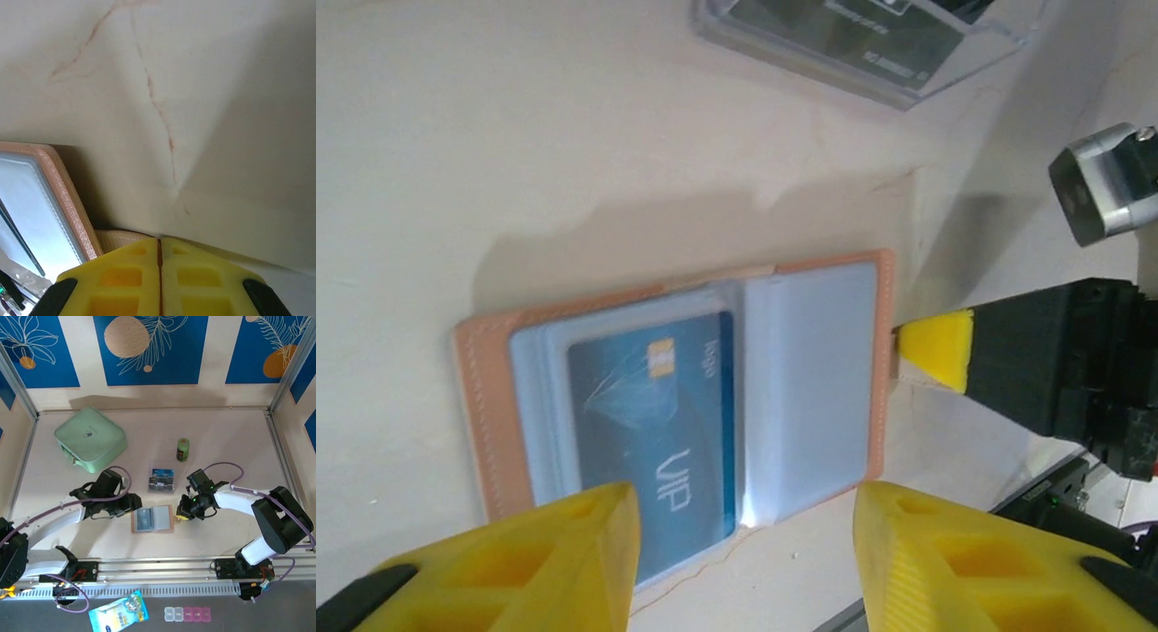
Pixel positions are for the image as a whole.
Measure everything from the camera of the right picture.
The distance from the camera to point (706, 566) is 20.2 centimetres.
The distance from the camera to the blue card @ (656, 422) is 15.4 centimetres.
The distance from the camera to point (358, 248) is 11.1 centimetres.
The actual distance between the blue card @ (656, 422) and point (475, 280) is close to 6.3 centimetres.
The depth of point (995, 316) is 20.1 centimetres.
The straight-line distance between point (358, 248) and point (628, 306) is 6.3 centimetres.
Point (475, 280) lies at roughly 12.7 centimetres from the camera.
